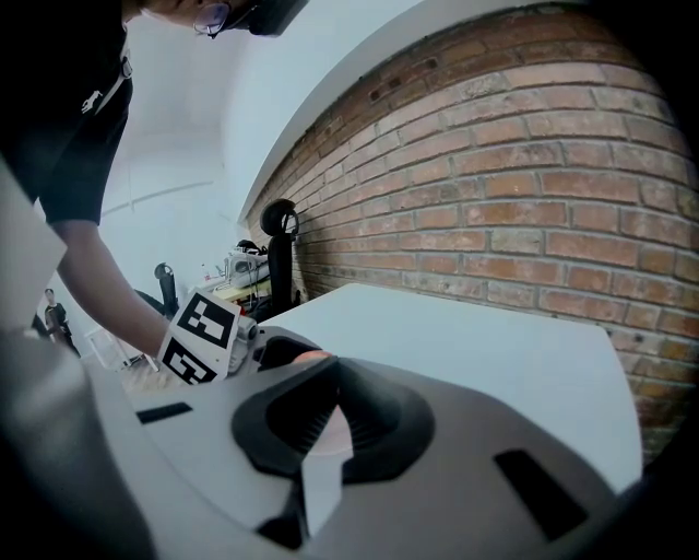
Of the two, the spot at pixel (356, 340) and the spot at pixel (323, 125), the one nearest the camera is the spot at pixel (356, 340).
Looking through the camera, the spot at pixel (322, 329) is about 16 in away.
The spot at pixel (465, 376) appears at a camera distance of 7 in.
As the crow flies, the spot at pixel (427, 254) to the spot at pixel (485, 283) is 6 in.
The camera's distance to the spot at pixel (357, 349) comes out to 12 in.
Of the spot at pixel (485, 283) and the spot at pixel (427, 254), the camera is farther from the spot at pixel (427, 254).
